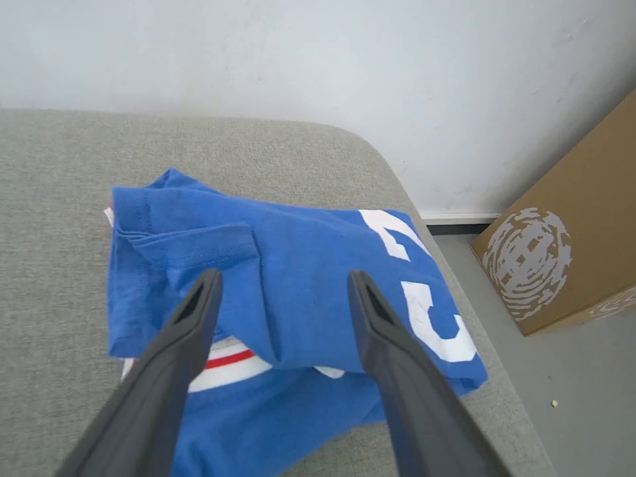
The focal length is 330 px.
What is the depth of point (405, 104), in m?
0.49
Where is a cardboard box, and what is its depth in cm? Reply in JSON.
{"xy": [604, 232], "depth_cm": 51.8}
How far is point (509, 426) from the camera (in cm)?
20.7
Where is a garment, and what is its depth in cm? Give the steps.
Location: (273, 278)
Edges: (226, 195), (330, 440)
Apparent span = √((330 − 226)² + (440 − 195)²) = 266 px
Real span ≈ 14.8 cm
Distance = focal length × real span / apparent span = 330 × 14.8 / 266 = 18.4 cm
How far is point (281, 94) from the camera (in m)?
0.45
